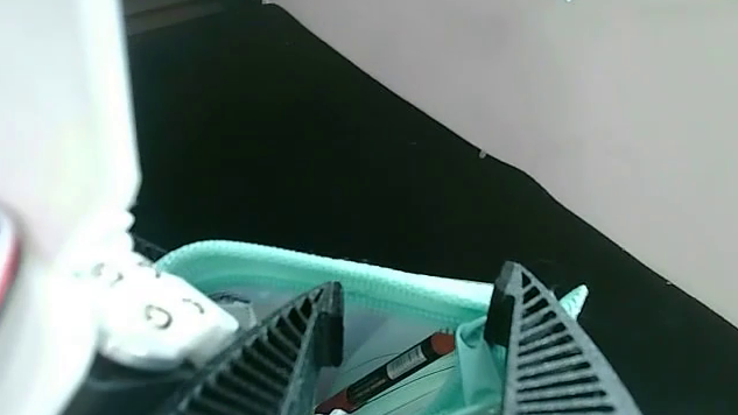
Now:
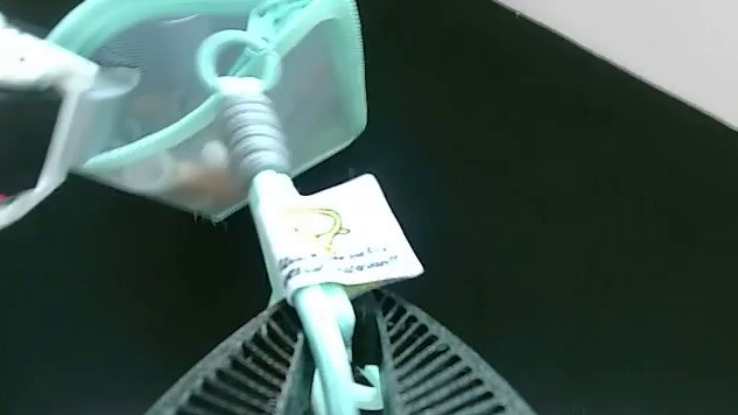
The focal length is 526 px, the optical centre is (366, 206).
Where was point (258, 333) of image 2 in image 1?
on the gripper
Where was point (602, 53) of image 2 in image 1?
out of view
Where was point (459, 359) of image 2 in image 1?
on the gripper
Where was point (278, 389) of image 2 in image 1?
on the gripper
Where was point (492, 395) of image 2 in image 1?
on the gripper
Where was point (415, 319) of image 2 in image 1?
on the gripper
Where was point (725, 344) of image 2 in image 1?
out of view
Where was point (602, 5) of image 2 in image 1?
out of view
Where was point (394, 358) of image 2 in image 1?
on the gripper
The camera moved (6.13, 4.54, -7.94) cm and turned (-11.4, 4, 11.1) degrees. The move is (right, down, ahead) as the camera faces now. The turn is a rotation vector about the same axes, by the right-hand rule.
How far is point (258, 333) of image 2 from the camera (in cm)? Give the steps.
Same point in image 1: it moves with the camera, so can't triangulate
Depth ≈ 11.0 cm
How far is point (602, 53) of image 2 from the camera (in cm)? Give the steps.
Same point in image 1: out of view, so can't triangulate
Depth ≈ 43.5 cm
